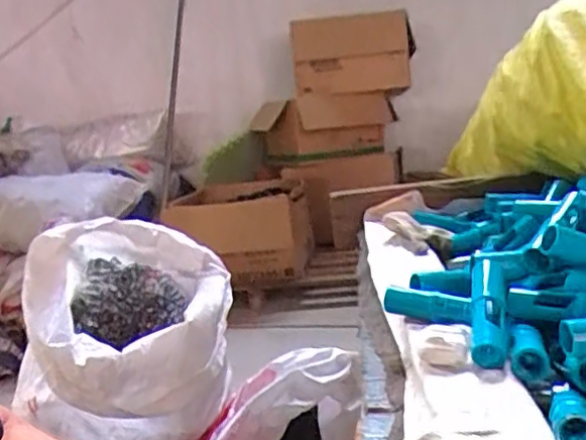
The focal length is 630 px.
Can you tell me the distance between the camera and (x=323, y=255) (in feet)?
8.776

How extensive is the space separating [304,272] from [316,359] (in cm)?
155.2

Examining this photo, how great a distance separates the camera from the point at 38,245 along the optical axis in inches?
39.59

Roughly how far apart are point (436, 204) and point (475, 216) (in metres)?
0.096

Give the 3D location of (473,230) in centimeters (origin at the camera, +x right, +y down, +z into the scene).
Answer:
(26.6, 1.6, 92.4)

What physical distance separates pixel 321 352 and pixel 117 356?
1.454ft

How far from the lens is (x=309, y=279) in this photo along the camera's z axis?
2638mm

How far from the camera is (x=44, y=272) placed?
3.184 feet

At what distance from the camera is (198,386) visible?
3.050 ft

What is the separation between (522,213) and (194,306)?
1.593 ft

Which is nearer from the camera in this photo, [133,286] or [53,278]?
[53,278]

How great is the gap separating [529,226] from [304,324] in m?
1.820

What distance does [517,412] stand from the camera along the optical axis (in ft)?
1.538

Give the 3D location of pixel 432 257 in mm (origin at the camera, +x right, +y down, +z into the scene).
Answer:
(199, 54, 896)

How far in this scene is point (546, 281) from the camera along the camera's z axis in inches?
23.99

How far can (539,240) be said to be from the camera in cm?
61.2

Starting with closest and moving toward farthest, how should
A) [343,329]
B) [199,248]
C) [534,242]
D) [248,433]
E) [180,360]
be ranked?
1. [534,242]
2. [180,360]
3. [248,433]
4. [199,248]
5. [343,329]

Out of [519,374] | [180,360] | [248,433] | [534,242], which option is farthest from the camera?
[248,433]

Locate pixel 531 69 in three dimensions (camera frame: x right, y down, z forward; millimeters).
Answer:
(336, -213, 883)

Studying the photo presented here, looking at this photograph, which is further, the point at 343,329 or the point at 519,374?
the point at 343,329

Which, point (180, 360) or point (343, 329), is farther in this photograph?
point (343, 329)

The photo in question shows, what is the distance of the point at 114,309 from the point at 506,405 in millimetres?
939

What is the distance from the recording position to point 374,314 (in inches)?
30.62
